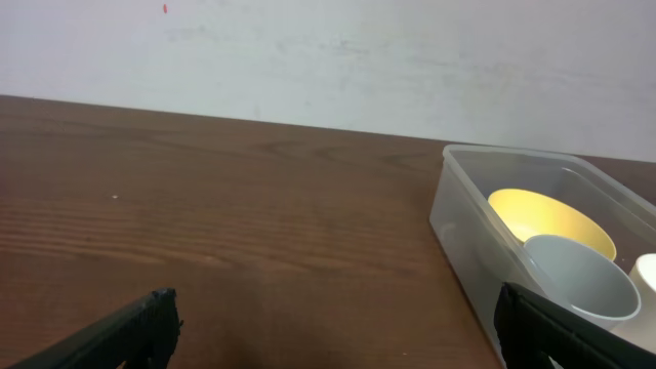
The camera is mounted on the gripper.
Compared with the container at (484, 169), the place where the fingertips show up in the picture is lower.
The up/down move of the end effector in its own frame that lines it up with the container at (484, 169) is 7.9 centimeters down.
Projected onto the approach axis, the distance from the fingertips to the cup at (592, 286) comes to 12.3 centimeters.
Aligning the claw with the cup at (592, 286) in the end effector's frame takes 20.2 centimeters right and 10.9 centimeters down.
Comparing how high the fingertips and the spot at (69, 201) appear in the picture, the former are lower.
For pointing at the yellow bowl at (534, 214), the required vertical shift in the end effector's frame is down.
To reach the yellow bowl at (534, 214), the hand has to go right.
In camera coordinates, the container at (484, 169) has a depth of 38.0 centimeters.
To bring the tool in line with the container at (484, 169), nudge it right.
